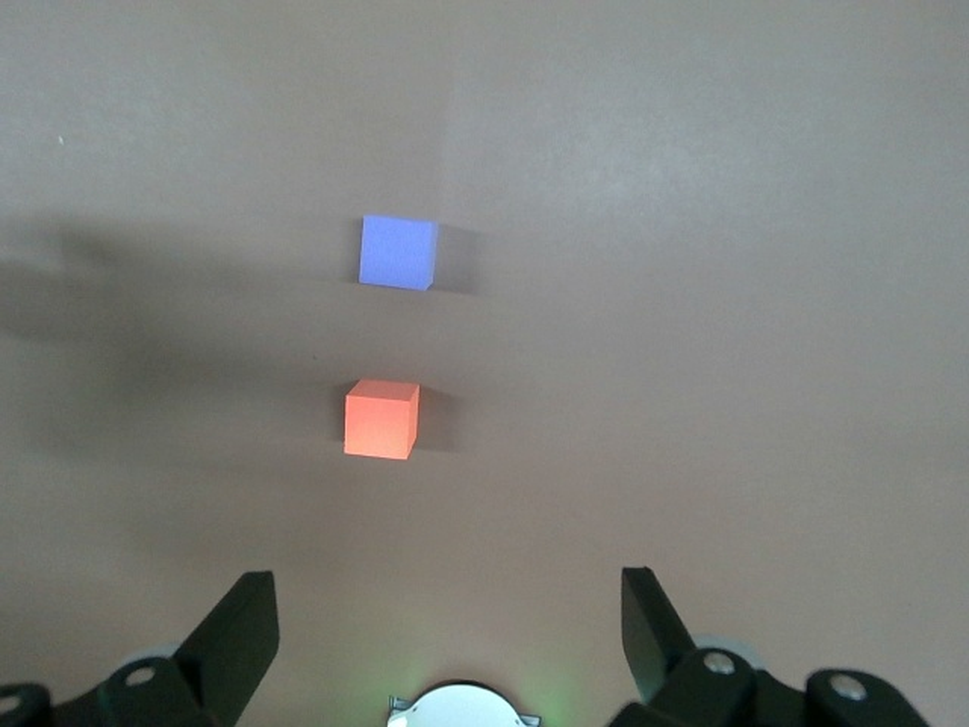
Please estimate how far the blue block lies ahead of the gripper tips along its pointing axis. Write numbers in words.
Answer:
thirty-seven centimetres
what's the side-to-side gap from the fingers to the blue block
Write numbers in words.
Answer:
left: six centimetres
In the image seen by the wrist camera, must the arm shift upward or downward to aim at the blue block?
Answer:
up
